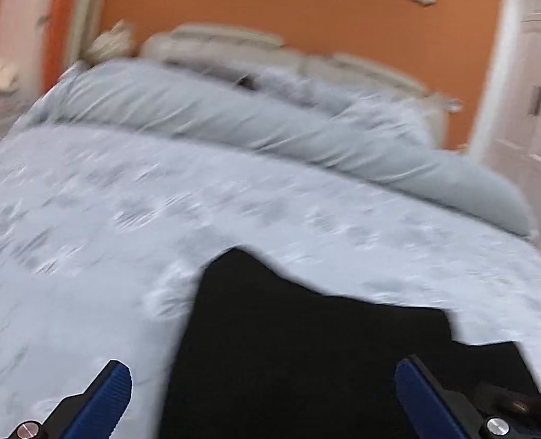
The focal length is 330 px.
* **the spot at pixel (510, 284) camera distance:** 0.520 meters
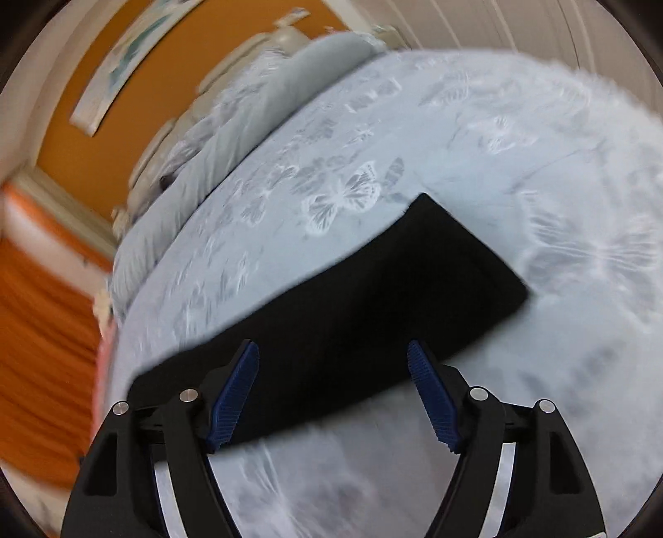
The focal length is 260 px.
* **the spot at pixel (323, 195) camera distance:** 0.311 meters
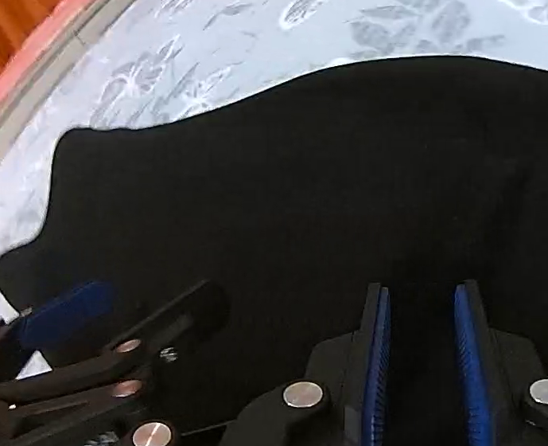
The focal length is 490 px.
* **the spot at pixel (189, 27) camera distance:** 0.541 meters
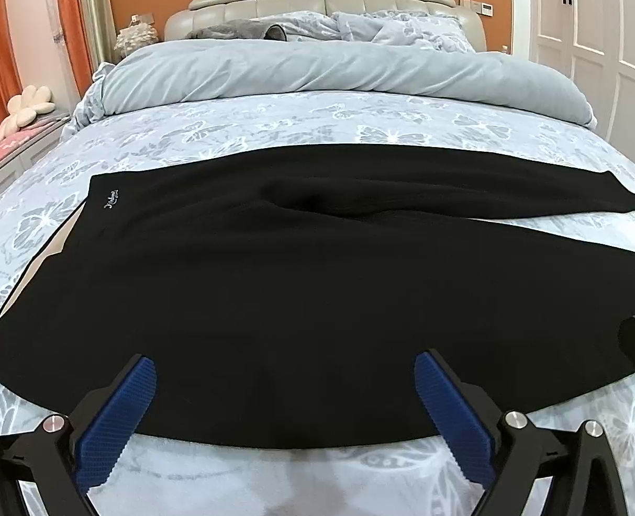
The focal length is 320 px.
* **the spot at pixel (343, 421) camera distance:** 0.161 meters
